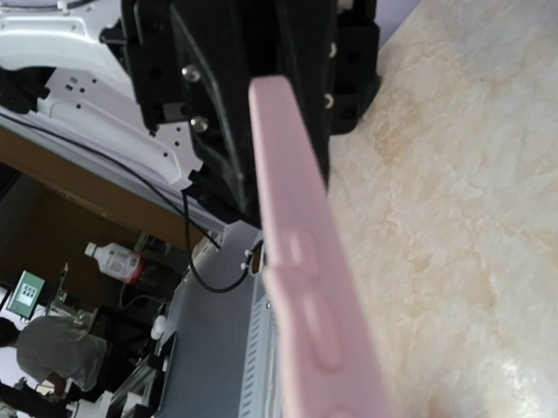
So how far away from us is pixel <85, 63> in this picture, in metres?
0.327
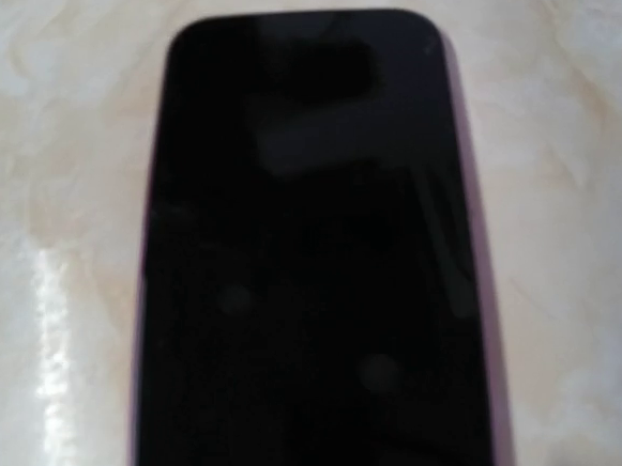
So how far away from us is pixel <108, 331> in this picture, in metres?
0.118
